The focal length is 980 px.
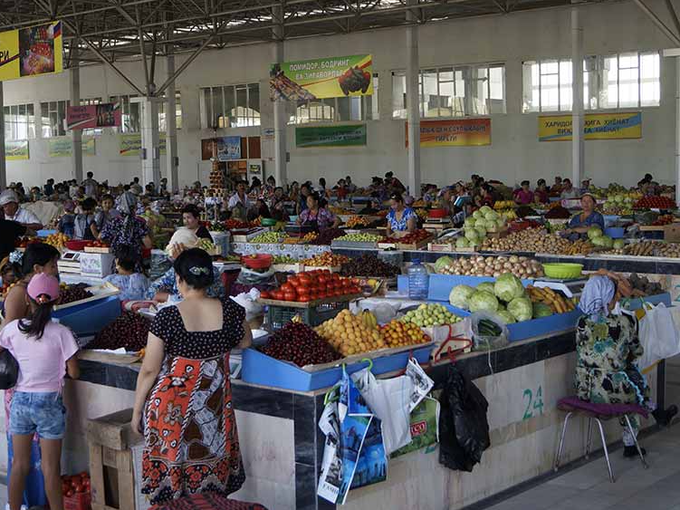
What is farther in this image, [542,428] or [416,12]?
[416,12]

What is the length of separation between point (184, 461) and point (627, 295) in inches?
138

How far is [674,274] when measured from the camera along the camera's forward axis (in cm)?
1047

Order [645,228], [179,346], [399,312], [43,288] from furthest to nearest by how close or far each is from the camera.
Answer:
[645,228]
[399,312]
[43,288]
[179,346]

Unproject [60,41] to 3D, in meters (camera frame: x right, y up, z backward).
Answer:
(-4.69, 3.59, -16.64)

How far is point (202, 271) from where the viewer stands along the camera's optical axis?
14.4 feet

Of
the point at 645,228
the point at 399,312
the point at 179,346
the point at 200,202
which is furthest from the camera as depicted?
the point at 200,202

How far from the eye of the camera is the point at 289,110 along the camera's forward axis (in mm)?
34695

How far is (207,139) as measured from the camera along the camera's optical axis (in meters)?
37.6

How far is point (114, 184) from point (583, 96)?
74.9 ft

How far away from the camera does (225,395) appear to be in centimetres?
449

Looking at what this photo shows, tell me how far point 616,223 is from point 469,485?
1032cm

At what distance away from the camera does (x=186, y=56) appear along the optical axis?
1492 inches

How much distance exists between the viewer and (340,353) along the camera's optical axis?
16.4 ft

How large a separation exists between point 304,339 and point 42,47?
44.1 feet

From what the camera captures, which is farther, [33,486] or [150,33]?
[150,33]

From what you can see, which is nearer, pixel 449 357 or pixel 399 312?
pixel 449 357

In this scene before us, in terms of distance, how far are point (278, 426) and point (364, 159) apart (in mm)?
28481

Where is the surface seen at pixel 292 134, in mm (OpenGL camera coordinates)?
(-1676, 4301, -35005)

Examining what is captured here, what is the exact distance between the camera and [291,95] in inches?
857

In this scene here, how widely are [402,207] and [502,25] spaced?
56.8 feet

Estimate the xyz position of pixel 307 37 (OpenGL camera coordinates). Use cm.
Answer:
(-113, 754, -3397)

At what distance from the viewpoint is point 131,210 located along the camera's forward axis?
1538cm
